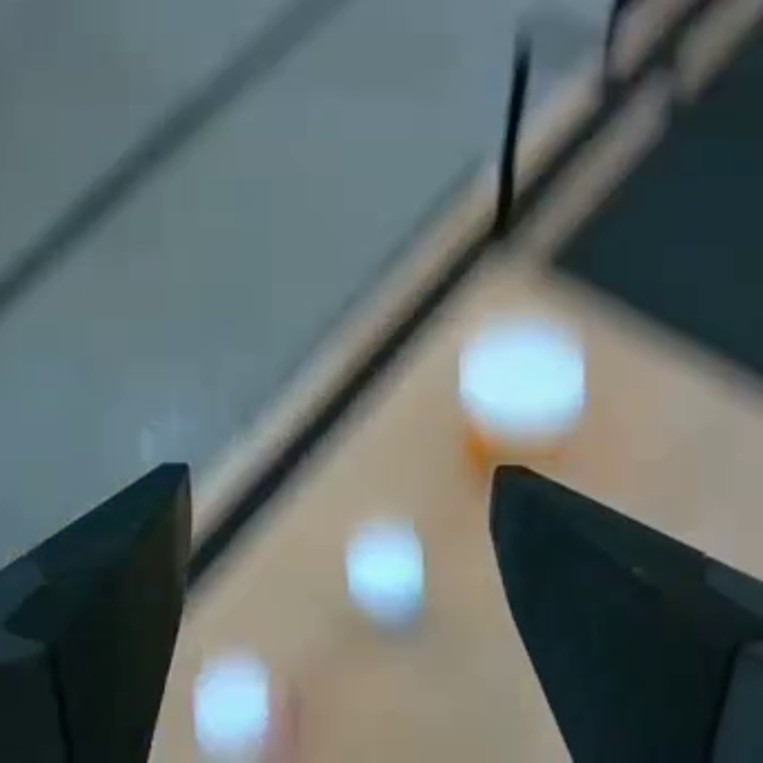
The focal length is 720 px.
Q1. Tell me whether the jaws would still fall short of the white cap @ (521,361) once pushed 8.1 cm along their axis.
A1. Yes.

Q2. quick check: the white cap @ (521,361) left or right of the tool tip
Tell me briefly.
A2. Confirmed: right.

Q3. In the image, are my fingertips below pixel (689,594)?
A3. No.

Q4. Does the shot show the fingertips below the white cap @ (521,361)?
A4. Yes.

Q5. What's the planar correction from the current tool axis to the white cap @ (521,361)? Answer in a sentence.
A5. The gripper should go 7.9 cm to the right and 3.3 cm down.

